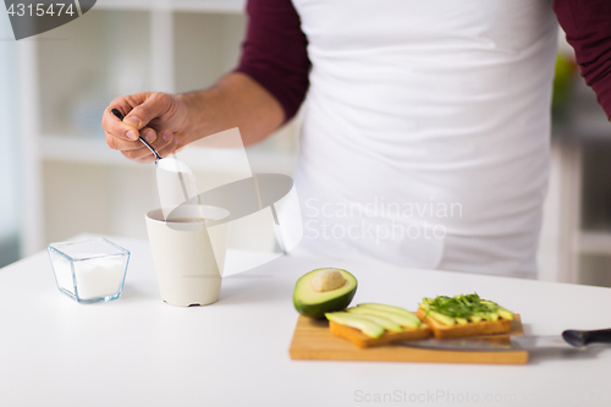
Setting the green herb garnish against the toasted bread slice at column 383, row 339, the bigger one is the toasted bread slice.
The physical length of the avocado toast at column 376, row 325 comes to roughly 10 centimeters.
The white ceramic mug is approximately 8 centimeters in width.
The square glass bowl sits 102 centimeters from the camera.
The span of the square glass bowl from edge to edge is 9 centimeters.
